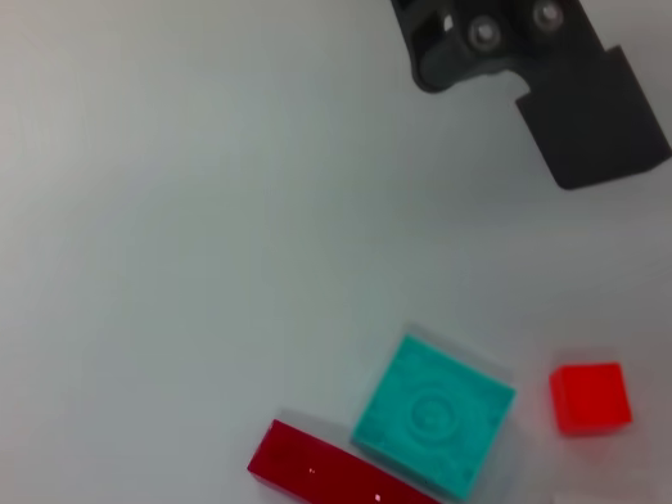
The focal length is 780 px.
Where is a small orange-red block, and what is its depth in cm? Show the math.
Location: (590, 397)
Edges: (584, 365), (597, 432)
Apparent size = sqrt((597 - 584)^2 + (432 - 365)^2) = 68 px
Real size ≈ 1.7 cm
Depth = focal length * real size / apparent size = 780 * 1.7 / 68 = 19.5 cm
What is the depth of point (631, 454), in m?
0.202
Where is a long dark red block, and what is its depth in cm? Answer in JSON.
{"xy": [305, 466], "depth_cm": 19.4}
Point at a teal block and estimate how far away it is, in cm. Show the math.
Location: (431, 421)
Edges: (377, 388), (490, 447)
Apparent size = sqrt((490 - 377)^2 + (447 - 388)^2) = 127 px
Real size ≈ 3.1 cm
Depth = focal length * real size / apparent size = 780 * 3.1 / 127 = 19.0 cm
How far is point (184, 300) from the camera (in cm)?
22.2
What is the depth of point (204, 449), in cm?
20.6
